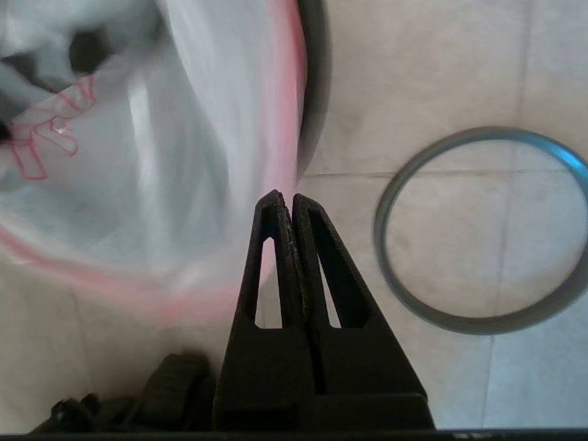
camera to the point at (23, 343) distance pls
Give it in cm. Around 63.4 centimeters.
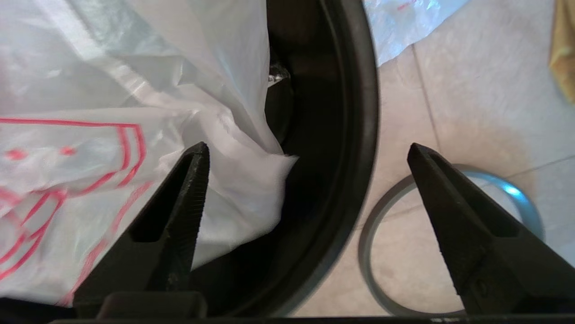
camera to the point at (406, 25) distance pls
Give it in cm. Around 30.4 centimeters.
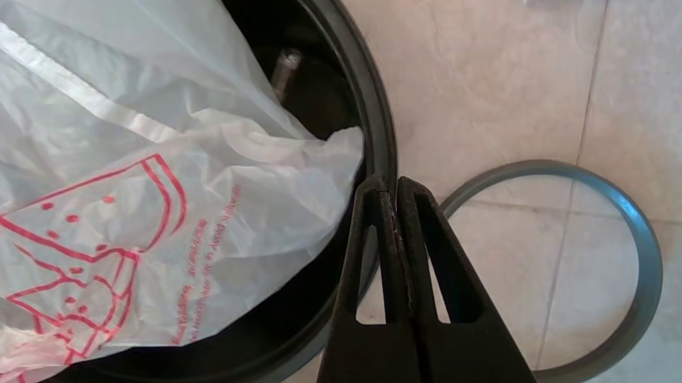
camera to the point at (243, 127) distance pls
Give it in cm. Around 19.2 centimeters.
